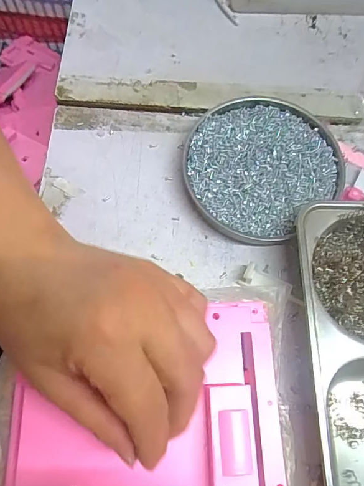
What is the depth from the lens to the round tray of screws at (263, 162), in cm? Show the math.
Edges: (181, 171), (345, 171)
Real size parallel to the image plane ≈ 14.4 cm
Size in pixels = 345 - 181 = 164 px
Focal length ≈ 370 px
Distance = focal length · real size / size in pixels = 370 · 14.4 / 164 = 32.5 cm
